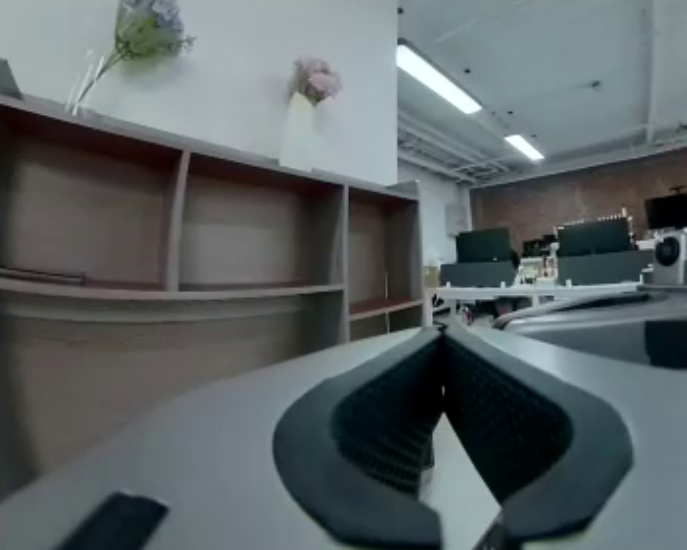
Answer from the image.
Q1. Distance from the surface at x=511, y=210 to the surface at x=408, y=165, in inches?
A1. 79.5 inches

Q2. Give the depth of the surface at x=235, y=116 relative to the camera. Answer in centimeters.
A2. 59.9 centimeters

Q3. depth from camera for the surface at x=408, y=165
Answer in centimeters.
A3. 415.6 centimeters

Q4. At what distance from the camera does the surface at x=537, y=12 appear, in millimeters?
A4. 1238 millimeters

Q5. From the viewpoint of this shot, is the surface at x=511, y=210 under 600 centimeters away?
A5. Yes

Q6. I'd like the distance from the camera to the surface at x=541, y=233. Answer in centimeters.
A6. 399.7 centimeters

